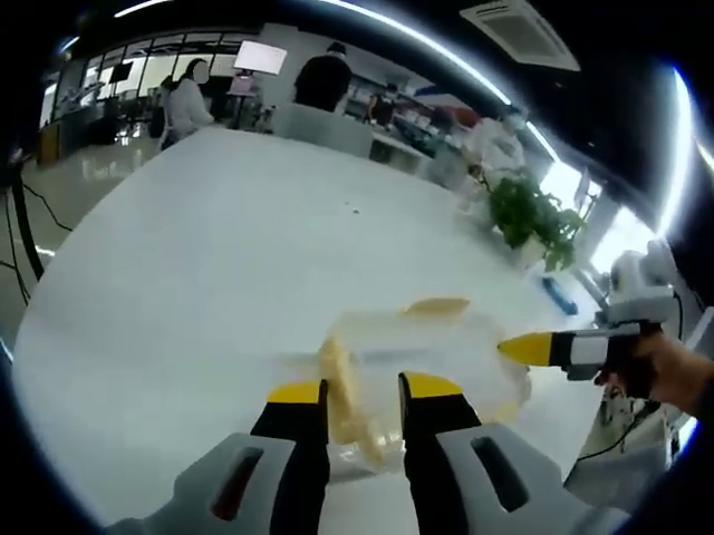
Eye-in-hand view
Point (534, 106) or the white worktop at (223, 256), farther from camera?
Point (534, 106).

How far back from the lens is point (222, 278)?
Approx. 0.22 m.

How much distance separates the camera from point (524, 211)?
Approx. 0.57 m.

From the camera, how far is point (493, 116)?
Approx. 3.74 m.

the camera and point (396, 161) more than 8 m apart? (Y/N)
N.

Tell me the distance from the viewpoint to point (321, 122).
Approx. 0.83 m.

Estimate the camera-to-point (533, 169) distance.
Approx. 3.91 m.

